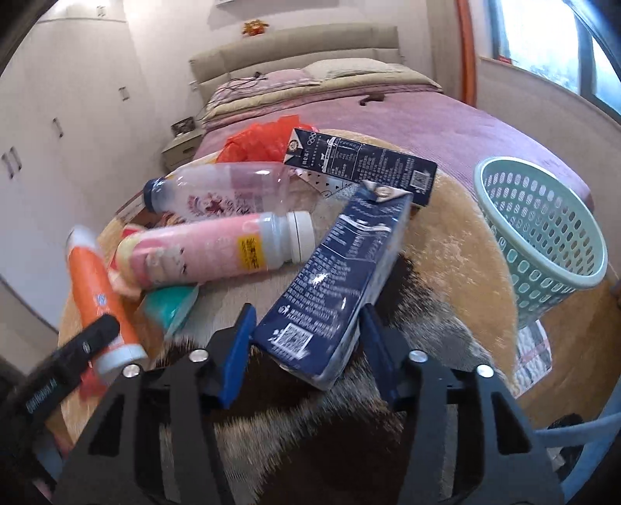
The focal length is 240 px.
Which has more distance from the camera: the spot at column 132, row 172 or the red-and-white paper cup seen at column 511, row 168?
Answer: No red-and-white paper cup in this image.
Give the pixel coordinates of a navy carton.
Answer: column 342, row 280
